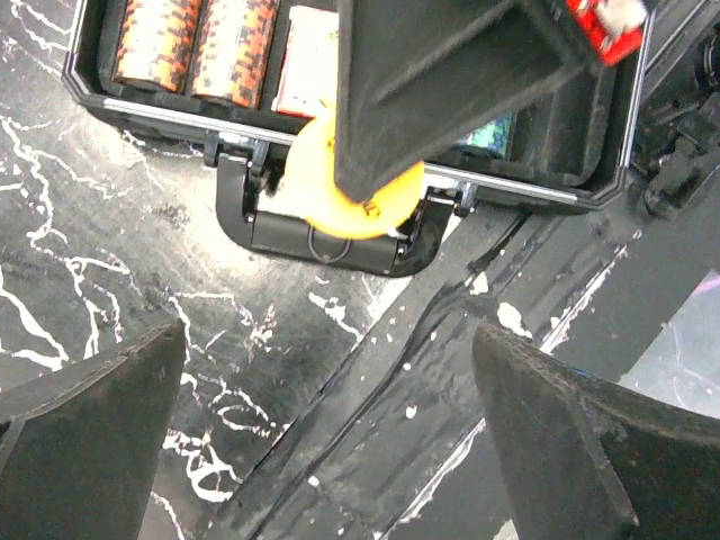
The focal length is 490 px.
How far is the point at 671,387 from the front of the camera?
0.33 meters

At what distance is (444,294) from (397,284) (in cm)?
3.3

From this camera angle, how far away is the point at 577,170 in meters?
0.30

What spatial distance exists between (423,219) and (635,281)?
6.21 inches

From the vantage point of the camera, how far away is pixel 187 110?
0.27 metres

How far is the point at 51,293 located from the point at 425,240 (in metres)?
0.24

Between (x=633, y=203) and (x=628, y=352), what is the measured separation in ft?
0.33

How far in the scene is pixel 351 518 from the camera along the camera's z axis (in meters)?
0.32

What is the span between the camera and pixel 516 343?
0.408 ft

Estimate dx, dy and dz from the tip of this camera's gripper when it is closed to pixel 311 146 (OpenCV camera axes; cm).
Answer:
(-0.6, -6.1, 1.6)

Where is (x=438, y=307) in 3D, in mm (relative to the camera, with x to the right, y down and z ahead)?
(52, 25, 328)

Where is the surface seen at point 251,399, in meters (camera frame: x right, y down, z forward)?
(-0.070, 0.084, 0.309)

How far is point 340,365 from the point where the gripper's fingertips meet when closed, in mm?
173

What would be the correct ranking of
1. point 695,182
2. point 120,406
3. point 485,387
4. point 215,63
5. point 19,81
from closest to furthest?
point 120,406 < point 485,387 < point 215,63 < point 19,81 < point 695,182

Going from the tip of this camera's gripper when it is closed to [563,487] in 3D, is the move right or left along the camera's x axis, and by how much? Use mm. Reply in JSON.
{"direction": "right", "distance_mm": 49}

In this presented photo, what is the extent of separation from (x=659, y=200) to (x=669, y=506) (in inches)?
12.27

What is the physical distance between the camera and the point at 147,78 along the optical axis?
0.26m

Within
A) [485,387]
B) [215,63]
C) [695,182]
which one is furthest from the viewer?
[695,182]

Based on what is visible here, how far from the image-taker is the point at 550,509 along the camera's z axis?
0.10 metres

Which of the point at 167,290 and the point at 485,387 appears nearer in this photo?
the point at 485,387

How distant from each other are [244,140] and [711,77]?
0.30 meters

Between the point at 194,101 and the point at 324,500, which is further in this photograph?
the point at 324,500

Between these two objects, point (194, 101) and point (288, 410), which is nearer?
point (194, 101)

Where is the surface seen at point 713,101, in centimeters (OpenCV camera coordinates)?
(23.1, -11.0, 32.8)

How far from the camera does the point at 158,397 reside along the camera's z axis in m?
0.13

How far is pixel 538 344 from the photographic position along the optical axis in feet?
1.08

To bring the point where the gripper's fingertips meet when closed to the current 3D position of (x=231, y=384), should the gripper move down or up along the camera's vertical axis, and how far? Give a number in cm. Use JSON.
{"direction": "down", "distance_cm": 5.4}
